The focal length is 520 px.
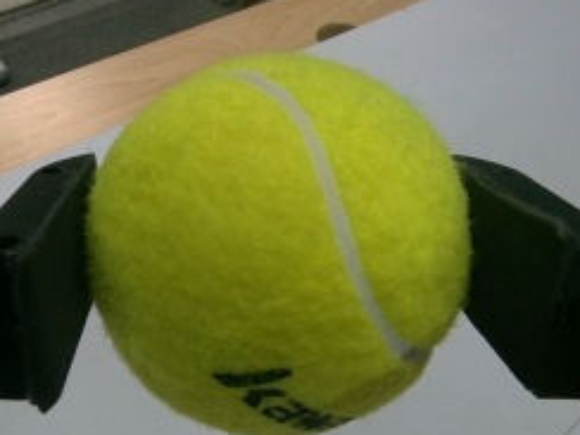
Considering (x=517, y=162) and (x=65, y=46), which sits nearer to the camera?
(x=517, y=162)

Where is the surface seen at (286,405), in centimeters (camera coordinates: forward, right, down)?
(6.6, -0.1, 2.4)

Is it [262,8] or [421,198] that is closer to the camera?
[421,198]

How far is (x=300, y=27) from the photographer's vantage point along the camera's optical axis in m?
0.487

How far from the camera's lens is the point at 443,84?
41.8cm

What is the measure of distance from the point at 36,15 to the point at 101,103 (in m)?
1.488

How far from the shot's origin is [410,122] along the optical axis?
2.83 inches

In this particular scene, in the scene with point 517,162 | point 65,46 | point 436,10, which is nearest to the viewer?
point 517,162

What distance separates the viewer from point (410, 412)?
0.246 metres

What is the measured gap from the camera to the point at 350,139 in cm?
6.4

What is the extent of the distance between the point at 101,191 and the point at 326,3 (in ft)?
1.625

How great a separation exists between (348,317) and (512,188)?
4.7cm

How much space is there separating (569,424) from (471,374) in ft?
0.156

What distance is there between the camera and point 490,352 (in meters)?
0.272

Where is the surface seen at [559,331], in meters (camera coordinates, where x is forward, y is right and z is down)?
(0.080, 0.040, 0.017)

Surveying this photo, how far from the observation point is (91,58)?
148.7 cm

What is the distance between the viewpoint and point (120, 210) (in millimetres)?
66

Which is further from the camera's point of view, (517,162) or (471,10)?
(471,10)

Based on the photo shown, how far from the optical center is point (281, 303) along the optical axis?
0.059m

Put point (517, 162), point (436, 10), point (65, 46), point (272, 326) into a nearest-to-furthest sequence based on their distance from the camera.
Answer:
point (272, 326) < point (517, 162) < point (436, 10) < point (65, 46)

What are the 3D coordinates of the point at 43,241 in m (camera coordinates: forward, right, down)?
(0.071, -0.036, 0.003)

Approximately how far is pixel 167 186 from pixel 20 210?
1.26 inches
